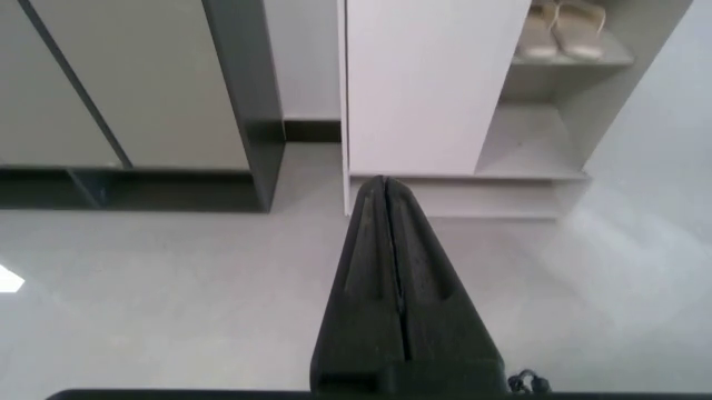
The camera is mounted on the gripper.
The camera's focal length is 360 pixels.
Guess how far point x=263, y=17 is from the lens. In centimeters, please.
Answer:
approximately 72.6 centimeters
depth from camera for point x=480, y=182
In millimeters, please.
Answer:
approximately 842 millimeters
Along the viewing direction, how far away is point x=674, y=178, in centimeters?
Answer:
approximately 58.9 centimeters
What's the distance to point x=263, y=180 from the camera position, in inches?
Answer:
approximately 30.3 inches
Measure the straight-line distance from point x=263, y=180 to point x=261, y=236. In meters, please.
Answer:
approximately 0.121 meters
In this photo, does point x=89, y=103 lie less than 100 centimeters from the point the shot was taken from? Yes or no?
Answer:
yes
